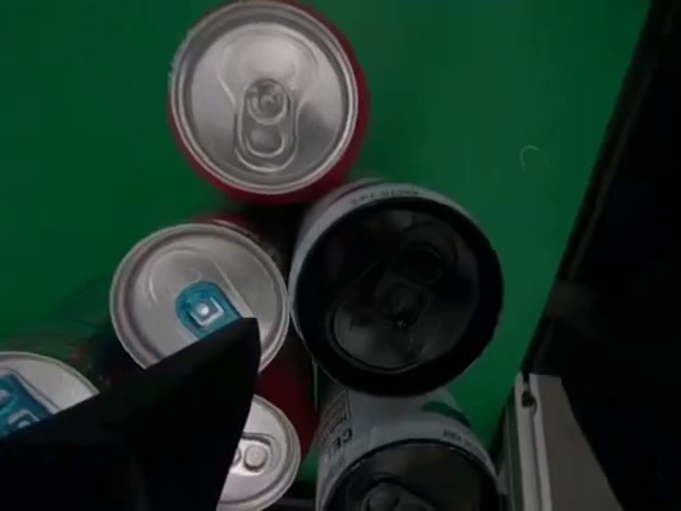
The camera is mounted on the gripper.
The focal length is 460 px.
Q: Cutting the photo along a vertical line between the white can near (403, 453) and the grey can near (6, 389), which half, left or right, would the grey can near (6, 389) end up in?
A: left
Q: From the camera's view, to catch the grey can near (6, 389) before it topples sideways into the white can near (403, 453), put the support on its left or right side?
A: right
